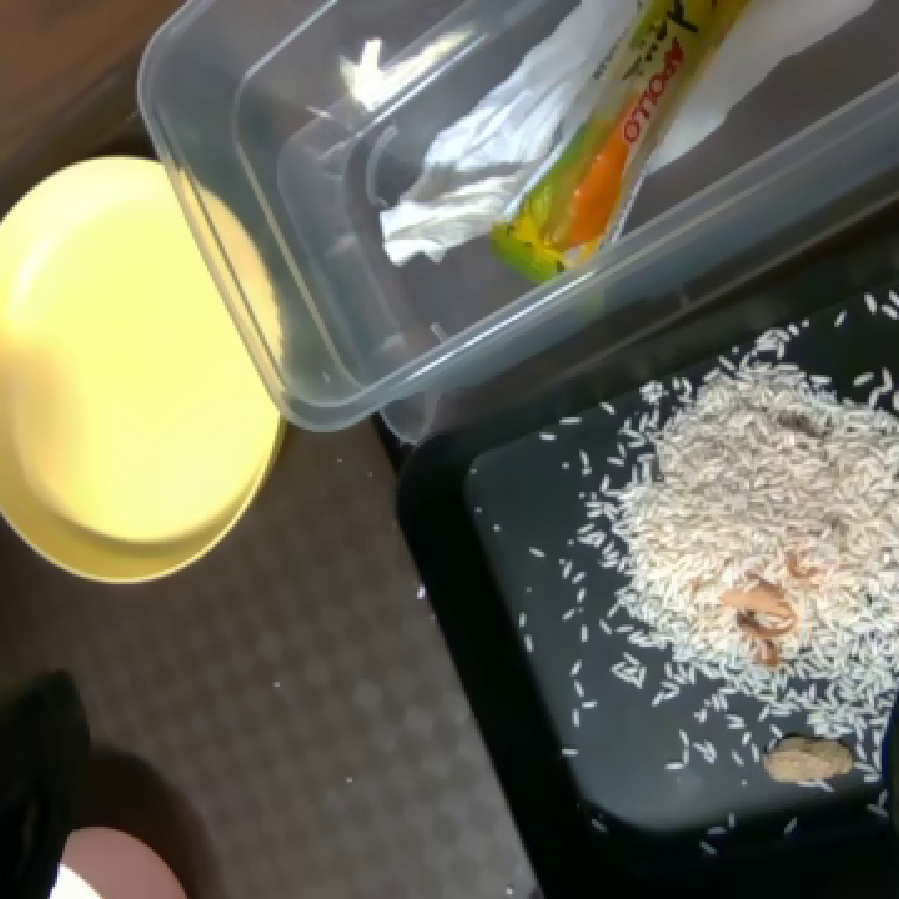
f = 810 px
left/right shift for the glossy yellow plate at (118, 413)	left: 16.6 cm
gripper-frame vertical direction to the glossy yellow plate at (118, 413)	down
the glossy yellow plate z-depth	37.3 cm
